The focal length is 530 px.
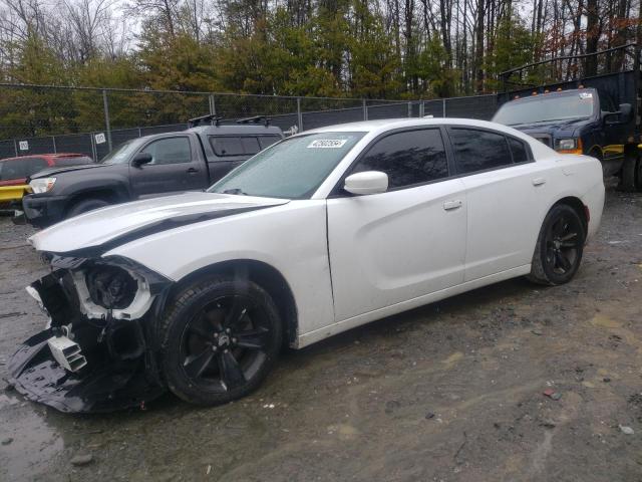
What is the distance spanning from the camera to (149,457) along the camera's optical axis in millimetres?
2527

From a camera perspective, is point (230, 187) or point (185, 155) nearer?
point (230, 187)

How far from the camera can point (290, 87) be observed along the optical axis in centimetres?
2430

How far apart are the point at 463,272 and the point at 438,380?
1061mm

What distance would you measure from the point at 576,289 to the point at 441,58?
25134 millimetres

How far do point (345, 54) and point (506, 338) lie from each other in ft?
80.9

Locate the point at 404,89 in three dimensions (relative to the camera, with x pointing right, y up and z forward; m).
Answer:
(4.34, 7.82, 27.20)

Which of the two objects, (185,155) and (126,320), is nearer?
(126,320)

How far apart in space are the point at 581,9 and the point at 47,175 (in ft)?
81.0

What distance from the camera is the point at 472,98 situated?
59.2ft

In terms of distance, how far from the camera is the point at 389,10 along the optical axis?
106ft

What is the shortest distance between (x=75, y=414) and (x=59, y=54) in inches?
1476

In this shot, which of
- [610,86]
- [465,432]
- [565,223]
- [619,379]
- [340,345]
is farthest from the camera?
[610,86]

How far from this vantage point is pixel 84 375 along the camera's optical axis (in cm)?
291

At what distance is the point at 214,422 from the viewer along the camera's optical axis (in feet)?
9.18

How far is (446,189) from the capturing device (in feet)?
12.5

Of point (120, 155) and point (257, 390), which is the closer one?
point (257, 390)

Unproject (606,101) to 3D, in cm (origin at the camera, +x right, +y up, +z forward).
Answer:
(526, 256, 967)

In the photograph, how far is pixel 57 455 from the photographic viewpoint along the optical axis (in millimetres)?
2570

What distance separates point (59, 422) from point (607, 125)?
918 centimetres

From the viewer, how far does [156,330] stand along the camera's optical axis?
105 inches

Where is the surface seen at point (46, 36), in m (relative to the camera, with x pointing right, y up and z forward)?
(-18.71, 13.92, 35.81)

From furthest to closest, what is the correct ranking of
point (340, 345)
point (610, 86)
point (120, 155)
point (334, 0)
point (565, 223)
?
point (334, 0) > point (610, 86) > point (120, 155) > point (565, 223) > point (340, 345)
